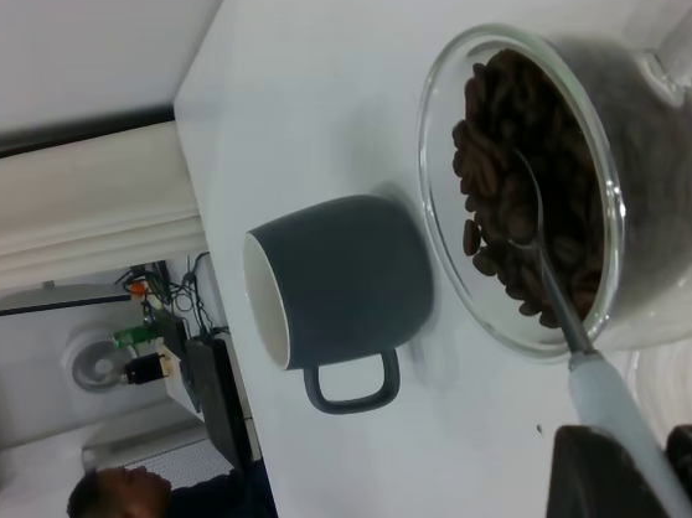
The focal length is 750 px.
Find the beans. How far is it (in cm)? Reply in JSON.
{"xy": [522, 190], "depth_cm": 20.0}
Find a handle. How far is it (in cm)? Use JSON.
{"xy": [623, 426], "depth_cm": 12.3}
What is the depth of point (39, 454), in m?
3.05
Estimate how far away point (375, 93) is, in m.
0.43
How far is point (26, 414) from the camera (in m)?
3.03
